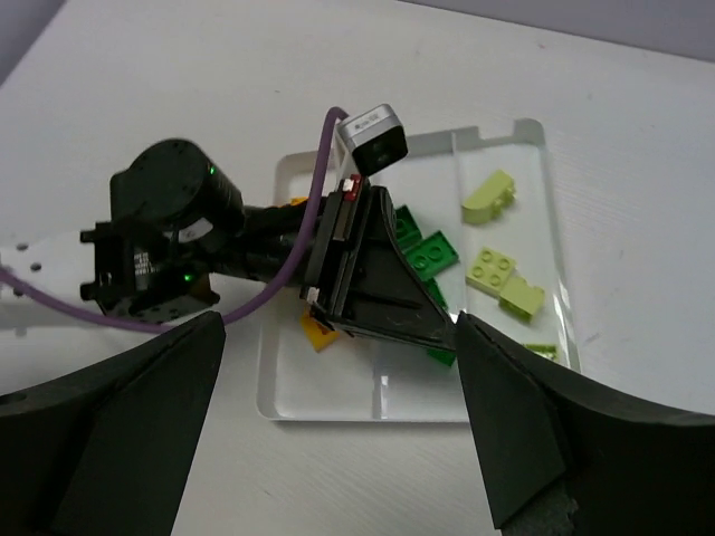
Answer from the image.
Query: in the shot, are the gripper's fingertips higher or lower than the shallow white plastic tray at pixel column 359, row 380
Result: The gripper's fingertips are higher in the shot.
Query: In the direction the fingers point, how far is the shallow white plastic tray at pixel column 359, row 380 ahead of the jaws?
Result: 9.4 centimetres more.
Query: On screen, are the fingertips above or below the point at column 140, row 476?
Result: The fingertips appear above the point at column 140, row 476 in the frame.
